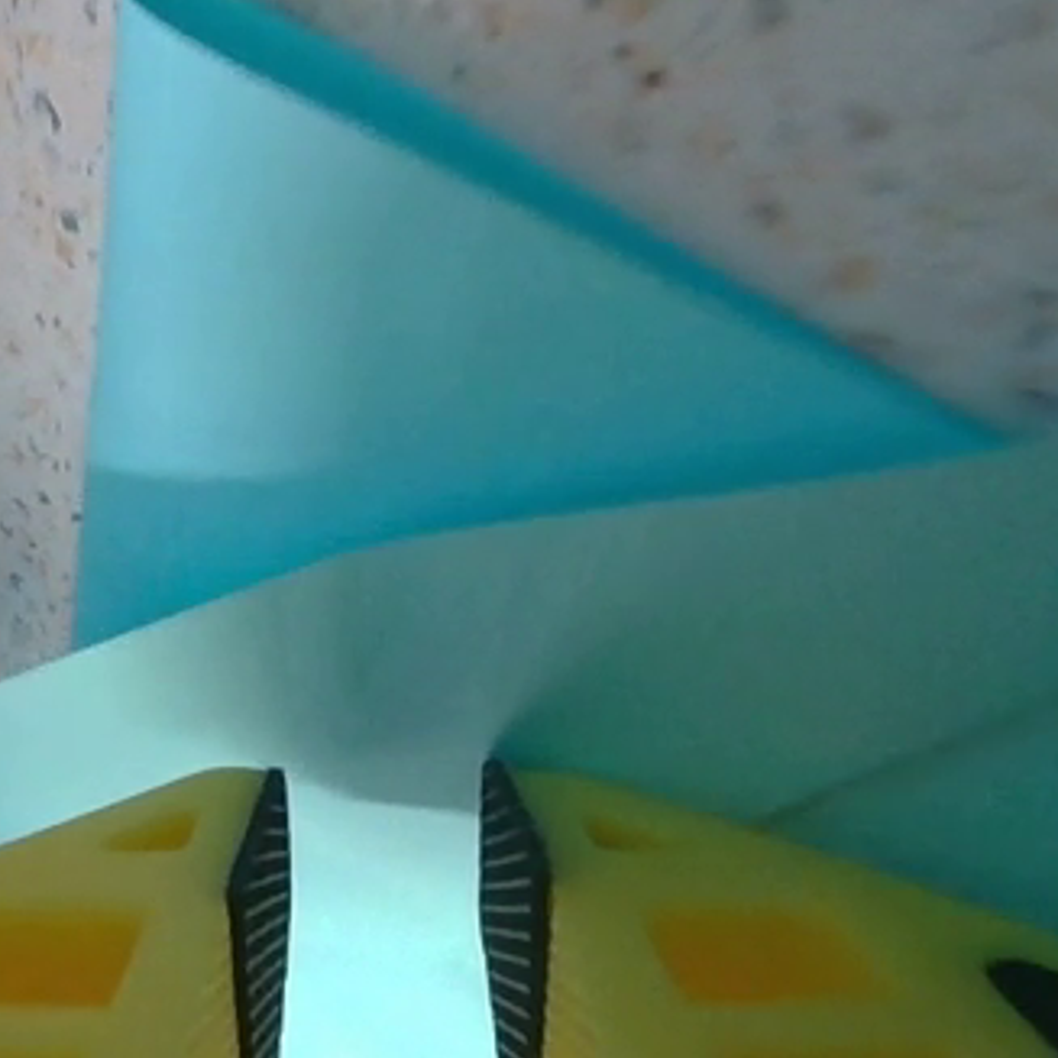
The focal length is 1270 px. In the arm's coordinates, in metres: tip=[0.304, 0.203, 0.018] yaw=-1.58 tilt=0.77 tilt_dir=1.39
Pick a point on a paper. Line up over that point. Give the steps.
Paper: pixel (373, 331)
Spot straight below the gripper: (443, 788)
Gap right in the picture ≈ -0.007 m
Gap up in the picture ≈ 0.036 m
Picture right, in the arm's axes = (cos(yaw), sin(yaw)) = (cos(-1.58), sin(-1.58)) = (-0.009, -1.000)
Picture up, in the arm's axes = (-sin(yaw), cos(yaw)) = (1.000, -0.009)
Move = gap right · picture right + gap up · picture up = -0.007 · (-0.009, -1.000) + 0.036 · (1.000, -0.009) = (0.036, 0.007) m
Goal = tip + move = (0.304, 0.203) + (0.036, 0.007) = (0.340, 0.210) m
Length of the move = √(0.036² + 0.007²) = 0.037 m
Lined up already (within 0.02 m)? 0.037 ≥ 0.02, so no
